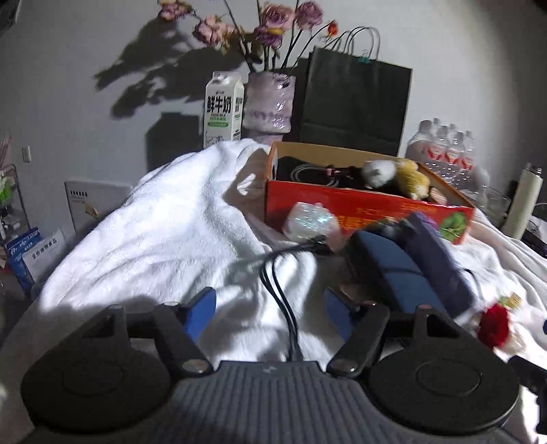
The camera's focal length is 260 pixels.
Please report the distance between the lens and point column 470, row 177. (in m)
0.599m.
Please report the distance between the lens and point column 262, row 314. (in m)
0.190m.
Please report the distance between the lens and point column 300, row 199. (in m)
0.306m.
